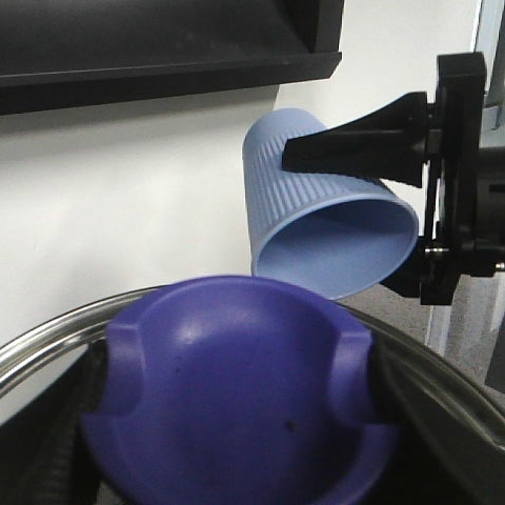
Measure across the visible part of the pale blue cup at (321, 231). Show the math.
True size ≈ 11.0 cm
Edge pixels: (243, 157), (376, 282)
Size in pixels = √((376 - 243)² + (282 - 157)²) = 183 px
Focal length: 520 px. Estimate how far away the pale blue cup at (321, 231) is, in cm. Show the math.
Distance from the camera = focal length × true size / size in pixels = 520 × 11.0 / 183 = 31.3 cm
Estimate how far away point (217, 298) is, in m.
0.131
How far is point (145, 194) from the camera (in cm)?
45.3
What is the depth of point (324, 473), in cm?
10.6
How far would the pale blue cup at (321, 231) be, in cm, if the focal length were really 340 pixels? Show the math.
Distance from the camera = focal length × true size / size in pixels = 340 × 11.0 / 183 = 20.4 cm
